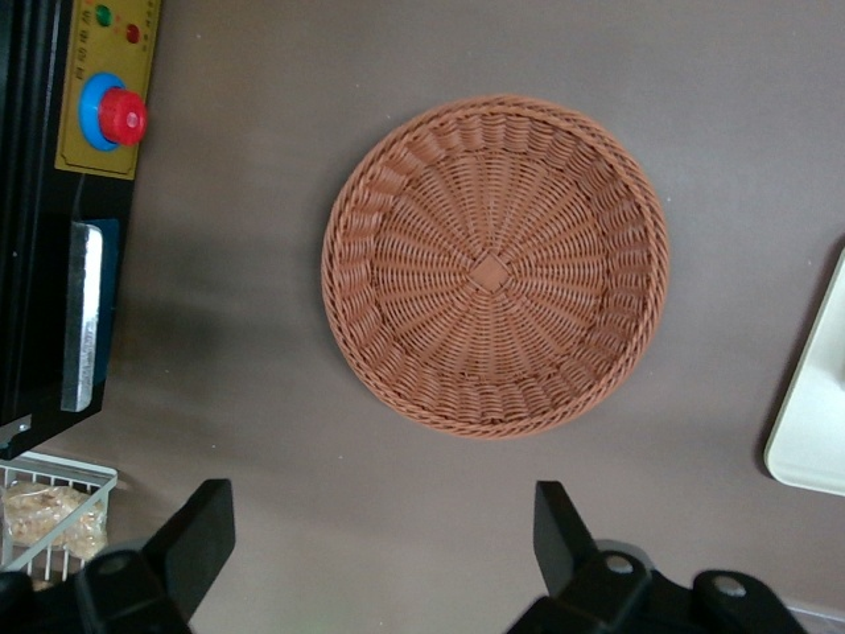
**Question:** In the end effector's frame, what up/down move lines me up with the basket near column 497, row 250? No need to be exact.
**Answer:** Up: 7 cm

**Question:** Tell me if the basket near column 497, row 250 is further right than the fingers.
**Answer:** Yes

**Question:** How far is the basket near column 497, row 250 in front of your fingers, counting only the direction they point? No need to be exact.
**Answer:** Roughly 32 cm

